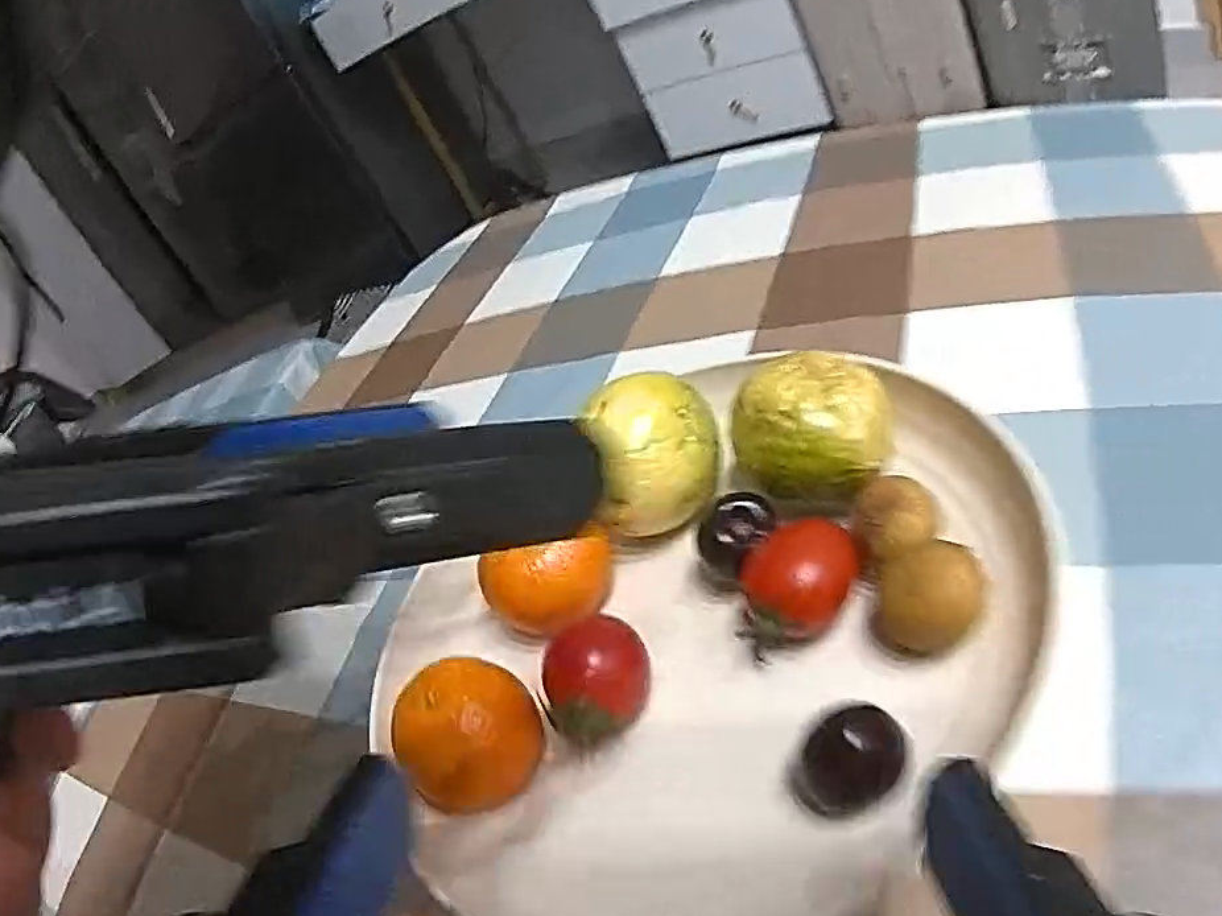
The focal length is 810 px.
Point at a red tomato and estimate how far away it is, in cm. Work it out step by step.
Pixel: (597, 669)
Opposite edges: (570, 628), (621, 730)
Apparent span = √((621 - 570)² + (730 - 628)²) = 114 px
True span ≈ 3.1 cm
Depth = focal length × true span / apparent span = 810 × 3.1 / 114 = 22.0 cm
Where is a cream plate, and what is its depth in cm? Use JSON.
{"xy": [663, 854], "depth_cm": 19.7}
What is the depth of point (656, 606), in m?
0.250
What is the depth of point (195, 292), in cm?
233.4
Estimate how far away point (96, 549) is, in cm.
8.6
